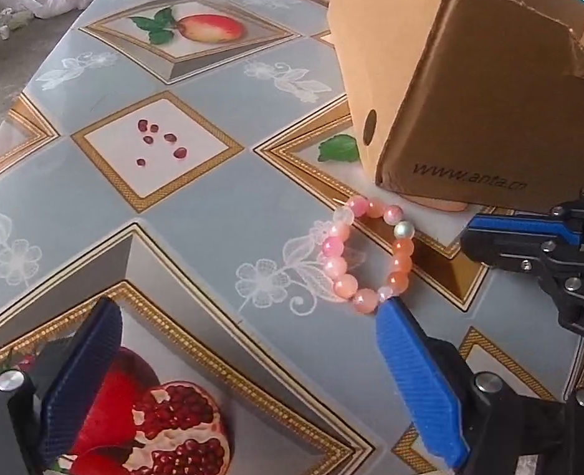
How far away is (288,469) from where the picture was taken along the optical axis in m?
0.114

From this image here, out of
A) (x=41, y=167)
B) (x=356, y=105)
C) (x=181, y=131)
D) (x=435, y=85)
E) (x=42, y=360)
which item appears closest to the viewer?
(x=42, y=360)

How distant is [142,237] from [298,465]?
109 millimetres

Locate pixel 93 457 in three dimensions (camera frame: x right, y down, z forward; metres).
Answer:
(-0.064, 0.077, 0.101)

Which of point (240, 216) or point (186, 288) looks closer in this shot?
point (186, 288)

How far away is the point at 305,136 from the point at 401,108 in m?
0.068

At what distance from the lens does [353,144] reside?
8.28 inches

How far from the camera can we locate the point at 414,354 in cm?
9.3

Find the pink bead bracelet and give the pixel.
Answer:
(371,250)

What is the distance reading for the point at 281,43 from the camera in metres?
0.266

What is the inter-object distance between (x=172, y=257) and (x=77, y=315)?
4.6cm

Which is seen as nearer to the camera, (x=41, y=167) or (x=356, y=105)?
(x=41, y=167)

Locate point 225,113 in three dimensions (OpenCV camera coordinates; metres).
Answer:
(-0.037, -0.070, 0.206)

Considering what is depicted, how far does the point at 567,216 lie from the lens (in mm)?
144

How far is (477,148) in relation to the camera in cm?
16.6

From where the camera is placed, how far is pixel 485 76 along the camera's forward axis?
0.132 metres

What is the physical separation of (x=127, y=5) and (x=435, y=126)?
28.3cm

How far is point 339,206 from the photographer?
0.598ft

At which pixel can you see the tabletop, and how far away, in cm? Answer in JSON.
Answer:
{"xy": [144, 236], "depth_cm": 15.2}

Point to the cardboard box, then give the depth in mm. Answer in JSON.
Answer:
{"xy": [482, 98], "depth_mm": 141}
